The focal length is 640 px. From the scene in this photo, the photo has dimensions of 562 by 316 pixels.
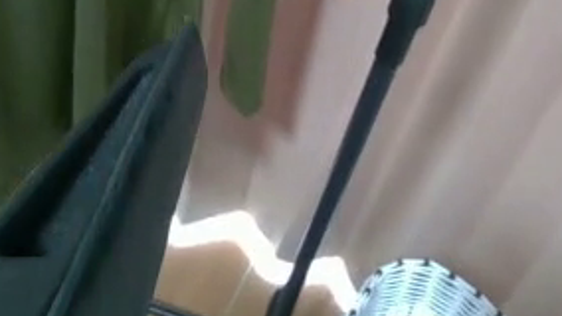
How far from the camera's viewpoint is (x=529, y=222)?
1082mm

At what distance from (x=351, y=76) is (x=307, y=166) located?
0.761 ft

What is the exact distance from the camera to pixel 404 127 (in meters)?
0.985

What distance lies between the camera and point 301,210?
1180mm

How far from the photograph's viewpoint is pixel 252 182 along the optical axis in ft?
3.799

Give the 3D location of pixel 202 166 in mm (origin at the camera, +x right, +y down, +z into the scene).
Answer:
(-128, 12, 1149)

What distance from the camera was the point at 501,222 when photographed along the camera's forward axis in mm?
1102

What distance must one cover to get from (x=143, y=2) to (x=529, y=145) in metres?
0.603

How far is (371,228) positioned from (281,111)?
323mm

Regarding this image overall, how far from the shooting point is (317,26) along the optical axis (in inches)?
34.43

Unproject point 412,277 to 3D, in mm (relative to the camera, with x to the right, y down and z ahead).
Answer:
(160, 143, 781)

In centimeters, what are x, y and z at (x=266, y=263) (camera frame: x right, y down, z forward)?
(-1.9, 17.3, 111.8)

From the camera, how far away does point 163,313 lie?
41.22 inches

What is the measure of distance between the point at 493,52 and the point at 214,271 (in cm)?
56.7

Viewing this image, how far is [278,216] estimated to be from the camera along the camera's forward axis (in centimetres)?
118.8

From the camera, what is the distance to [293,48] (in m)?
0.912
